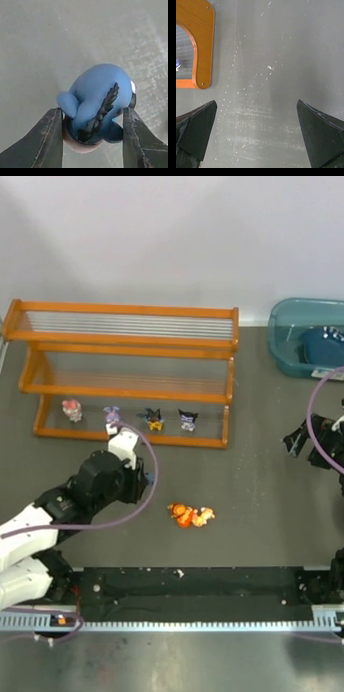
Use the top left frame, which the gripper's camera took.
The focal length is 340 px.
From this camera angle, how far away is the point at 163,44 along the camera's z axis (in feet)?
0.767

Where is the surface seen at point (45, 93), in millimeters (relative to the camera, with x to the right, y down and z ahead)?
(-25, 6, 221)

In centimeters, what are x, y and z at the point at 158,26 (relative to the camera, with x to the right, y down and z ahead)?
(5.3, -4.1, 23.4)

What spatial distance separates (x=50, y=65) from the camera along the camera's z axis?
222 millimetres

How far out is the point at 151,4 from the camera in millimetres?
234

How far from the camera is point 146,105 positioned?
9.06 inches

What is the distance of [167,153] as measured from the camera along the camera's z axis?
0.309ft

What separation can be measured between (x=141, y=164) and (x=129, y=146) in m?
0.014

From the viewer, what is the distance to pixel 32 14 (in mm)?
222

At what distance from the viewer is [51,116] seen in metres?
0.135

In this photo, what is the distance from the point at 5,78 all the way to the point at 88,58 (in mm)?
55

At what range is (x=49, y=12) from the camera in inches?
8.80

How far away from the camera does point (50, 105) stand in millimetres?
221

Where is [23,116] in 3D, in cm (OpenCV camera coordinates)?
(-3.9, 2.0, 21.8)
